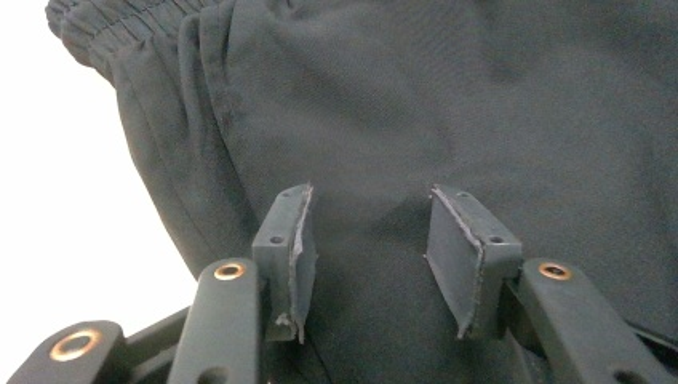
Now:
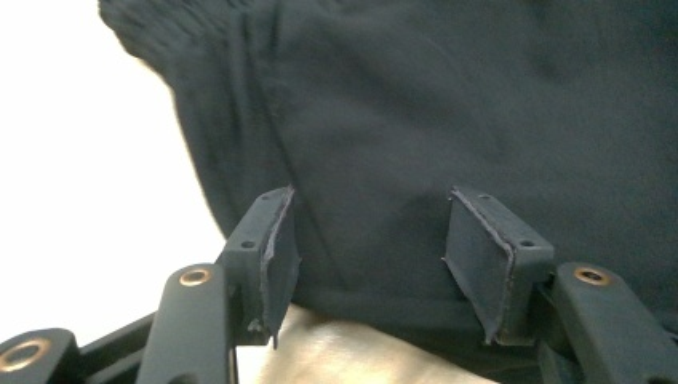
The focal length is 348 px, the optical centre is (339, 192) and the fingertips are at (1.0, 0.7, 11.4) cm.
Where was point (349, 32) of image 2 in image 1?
[300, 36]
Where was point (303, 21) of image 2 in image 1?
[253, 26]
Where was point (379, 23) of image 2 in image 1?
[330, 26]
